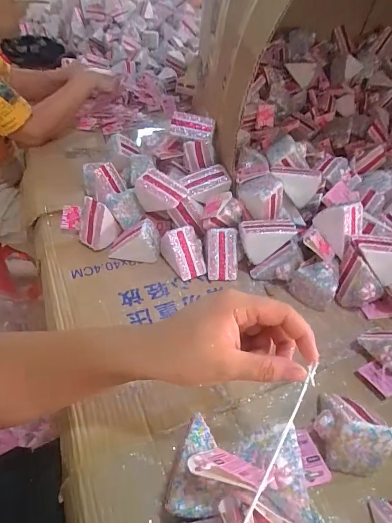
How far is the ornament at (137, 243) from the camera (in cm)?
61.3
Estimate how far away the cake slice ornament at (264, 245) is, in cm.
58.6
